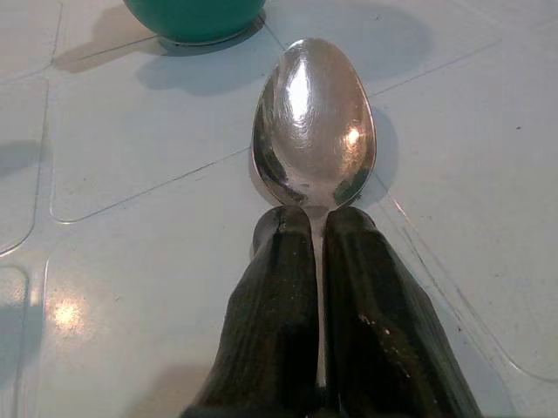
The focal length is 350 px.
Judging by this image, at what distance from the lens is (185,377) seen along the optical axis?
87 millimetres

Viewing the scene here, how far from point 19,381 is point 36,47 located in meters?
0.17

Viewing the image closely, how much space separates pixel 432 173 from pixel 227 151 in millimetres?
71

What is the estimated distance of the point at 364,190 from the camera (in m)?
0.12

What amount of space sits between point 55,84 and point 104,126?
4.7 centimetres

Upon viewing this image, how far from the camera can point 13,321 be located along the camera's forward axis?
0.323 feet

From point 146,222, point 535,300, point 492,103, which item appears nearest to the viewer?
point 535,300

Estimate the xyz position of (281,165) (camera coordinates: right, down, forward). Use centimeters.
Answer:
(0.1, -1.3, 12.2)

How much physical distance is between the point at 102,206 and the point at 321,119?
80mm

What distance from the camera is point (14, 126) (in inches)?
5.88

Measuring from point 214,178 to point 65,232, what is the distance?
0.05 m

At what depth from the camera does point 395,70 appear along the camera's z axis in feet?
0.50

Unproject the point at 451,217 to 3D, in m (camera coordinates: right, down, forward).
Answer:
(0.053, 0.004, 0.110)

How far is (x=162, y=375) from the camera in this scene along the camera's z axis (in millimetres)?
88

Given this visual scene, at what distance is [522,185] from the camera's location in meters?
0.11

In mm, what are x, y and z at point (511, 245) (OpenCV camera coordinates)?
(67, 12, 103)

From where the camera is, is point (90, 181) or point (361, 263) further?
point (90, 181)

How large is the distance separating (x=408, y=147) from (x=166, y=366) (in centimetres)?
10.2

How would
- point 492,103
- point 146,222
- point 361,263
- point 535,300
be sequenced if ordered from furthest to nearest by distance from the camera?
point 492,103 > point 146,222 > point 535,300 > point 361,263

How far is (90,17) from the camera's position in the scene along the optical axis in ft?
0.67

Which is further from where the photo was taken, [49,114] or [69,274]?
[49,114]

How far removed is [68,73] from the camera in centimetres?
17.2

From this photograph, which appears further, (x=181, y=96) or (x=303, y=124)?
(x=181, y=96)
